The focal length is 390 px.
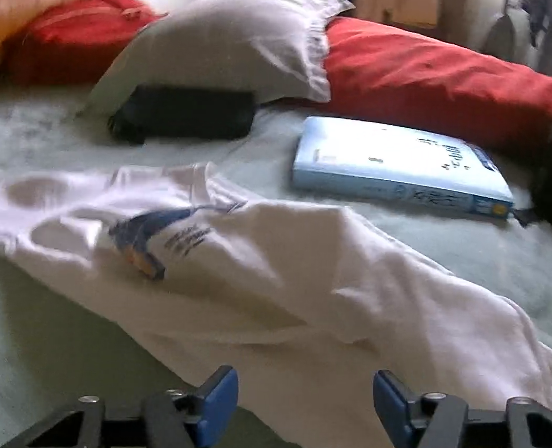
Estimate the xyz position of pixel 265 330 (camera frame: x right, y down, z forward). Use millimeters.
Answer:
(-6, 56, 200)

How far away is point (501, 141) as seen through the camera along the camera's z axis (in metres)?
0.550

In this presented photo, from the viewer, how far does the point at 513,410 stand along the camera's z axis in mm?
71

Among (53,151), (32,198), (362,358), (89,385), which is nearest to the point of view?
(362,358)

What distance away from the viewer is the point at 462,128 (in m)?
0.572

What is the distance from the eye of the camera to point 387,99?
2.025ft

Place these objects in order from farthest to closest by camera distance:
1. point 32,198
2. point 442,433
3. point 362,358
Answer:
1. point 32,198
2. point 362,358
3. point 442,433

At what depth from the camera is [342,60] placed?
690mm

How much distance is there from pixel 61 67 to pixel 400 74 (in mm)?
785

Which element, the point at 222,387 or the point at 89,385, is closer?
the point at 222,387

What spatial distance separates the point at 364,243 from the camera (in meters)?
0.192

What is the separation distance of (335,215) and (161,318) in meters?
0.117

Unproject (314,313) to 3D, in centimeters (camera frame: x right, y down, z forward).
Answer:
(1.9, 4.4, 18.7)

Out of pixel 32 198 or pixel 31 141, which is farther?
pixel 31 141

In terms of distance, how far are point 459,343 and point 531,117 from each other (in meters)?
0.542

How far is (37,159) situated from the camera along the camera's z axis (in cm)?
49.1

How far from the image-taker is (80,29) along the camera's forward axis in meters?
0.892

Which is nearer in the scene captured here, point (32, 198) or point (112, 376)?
point (112, 376)

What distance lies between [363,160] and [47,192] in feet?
1.178

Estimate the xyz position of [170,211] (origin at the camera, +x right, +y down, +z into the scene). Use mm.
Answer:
(-66, -9, 240)

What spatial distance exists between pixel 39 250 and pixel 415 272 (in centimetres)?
28.4

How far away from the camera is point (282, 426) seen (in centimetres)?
17.9

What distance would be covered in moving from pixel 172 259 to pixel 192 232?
0.065 ft
